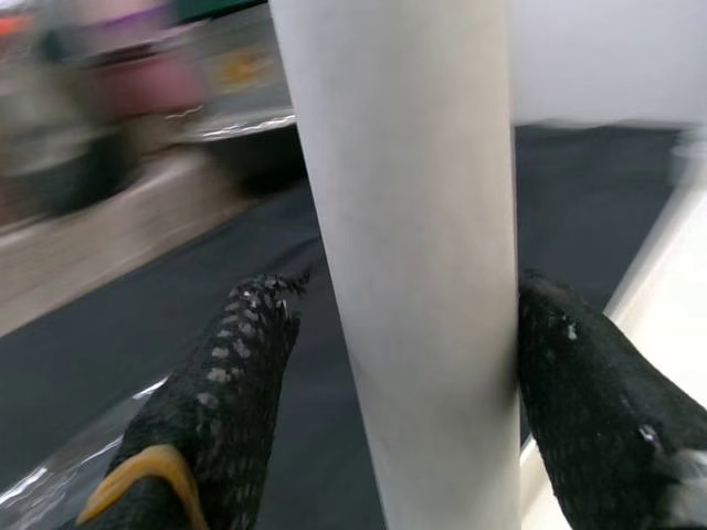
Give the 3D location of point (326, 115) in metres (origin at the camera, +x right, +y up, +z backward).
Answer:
(-0.004, 0.021, -0.066)

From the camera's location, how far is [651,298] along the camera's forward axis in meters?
0.263

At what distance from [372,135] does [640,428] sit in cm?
5.2

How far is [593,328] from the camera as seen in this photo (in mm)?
70

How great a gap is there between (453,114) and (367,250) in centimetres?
2.4

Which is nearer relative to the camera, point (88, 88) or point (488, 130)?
point (488, 130)

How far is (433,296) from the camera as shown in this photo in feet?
0.239

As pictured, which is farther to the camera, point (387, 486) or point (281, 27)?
point (387, 486)

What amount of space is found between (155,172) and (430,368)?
0.870 metres

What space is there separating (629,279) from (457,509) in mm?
255

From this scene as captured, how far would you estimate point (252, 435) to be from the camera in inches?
2.52

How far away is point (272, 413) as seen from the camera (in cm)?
7.2

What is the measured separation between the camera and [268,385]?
0.237ft

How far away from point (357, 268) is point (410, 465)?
44 millimetres

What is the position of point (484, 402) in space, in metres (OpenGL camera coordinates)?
(0.024, -0.026, -0.082)

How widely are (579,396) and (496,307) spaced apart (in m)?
0.019

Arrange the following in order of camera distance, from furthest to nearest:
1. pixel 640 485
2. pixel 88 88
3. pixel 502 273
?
pixel 88 88 > pixel 502 273 > pixel 640 485

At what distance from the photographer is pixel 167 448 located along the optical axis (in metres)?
0.056

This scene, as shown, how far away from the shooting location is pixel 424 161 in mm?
65

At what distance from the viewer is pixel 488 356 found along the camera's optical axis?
7.9cm

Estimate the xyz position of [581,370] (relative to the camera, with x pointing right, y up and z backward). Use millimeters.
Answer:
(34, -16, -66)

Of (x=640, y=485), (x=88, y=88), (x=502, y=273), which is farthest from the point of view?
(x=88, y=88)
